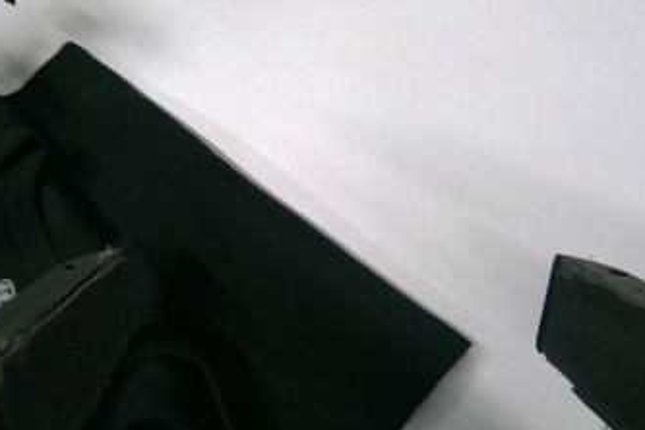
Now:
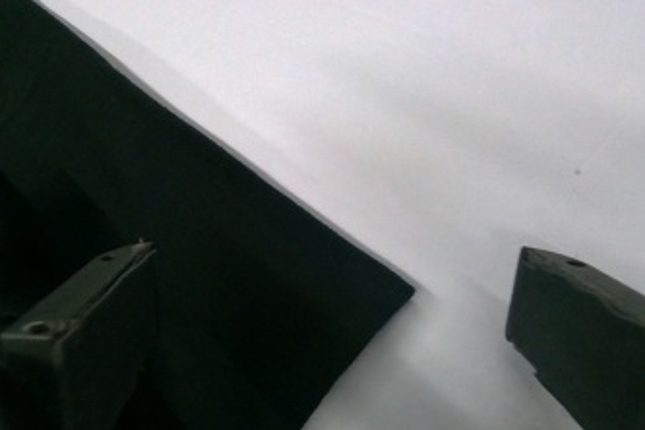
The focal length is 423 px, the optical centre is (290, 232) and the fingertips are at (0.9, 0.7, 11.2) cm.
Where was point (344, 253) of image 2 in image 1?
[413, 313]
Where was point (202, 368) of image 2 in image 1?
[305, 400]
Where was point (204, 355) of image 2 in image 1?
[306, 390]
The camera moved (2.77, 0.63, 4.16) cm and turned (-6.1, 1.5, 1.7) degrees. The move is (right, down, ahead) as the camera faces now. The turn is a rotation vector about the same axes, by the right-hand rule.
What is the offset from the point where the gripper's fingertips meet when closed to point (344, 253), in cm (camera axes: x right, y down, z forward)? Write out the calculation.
Same point in image 1: (413, 313)
Lens distortion: small
With the camera's turn undone = (413, 313) rotated by (6.1, -1.5, -1.7) degrees = (401, 263)
Parallax in x = 401 - 344 = 57 px
Pixels from centre = 401 - 290 = 111 px
Depth = (focal length · move right - pixels from centre · move ahead) / parallax = (423 · 2.77 - 111 · 4.16) / 57 = (1171.71 - 461.76) / 57 = 709.95 / 57 = 12.5 cm
Right of the camera = (x - centre x) · depth / focal length = (344 - 290) · 12.5 / 423 = 1.6 cm
Down from the camera = (y - centre y) · depth / focal length = (253 - 232) · 12.5 / 423 = 0.6 cm
Offset = (right, down, depth) - fingertips = (1.6, 0.6, 12.5) - (0.9, 0.7, 11.2) = (0.7, -0.1, 1.3) cm
Between the fingers? maybe
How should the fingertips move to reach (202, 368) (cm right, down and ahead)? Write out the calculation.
Same point in image 1: (305, 400)
Lens distortion: small
With the camera's turn undone = (305, 400) rotated by (6.1, -1.5, -1.7) degrees = (298, 349)
Parallax in x = 298 - 202 = 96 px
Pixels from centre = 298 - 290 = 8 px
Depth = (focal length · move right - pixels from centre · move ahead) / parallax = (423 · 2.77 - 8 · 4.16) / 96 = (1171.71 - 33.28) / 96 = 1138.43 / 96 = 11.9 cm
Right of the camera = (x - centre x) · depth / focal length = (202 - 290) · 11.9 / 423 = -2.5 cm
Down from the camera = (y - centre y) · depth / focal length = (368 - 232) · 11.9 / 423 = 3.8 cm
Offset = (right, down, depth) - fingertips = (-2.5, 3.8, 11.9) - (0.9, 0.7, 11.2) = (-3.4, 3.1, 0.7) cm
Between the fingers? no
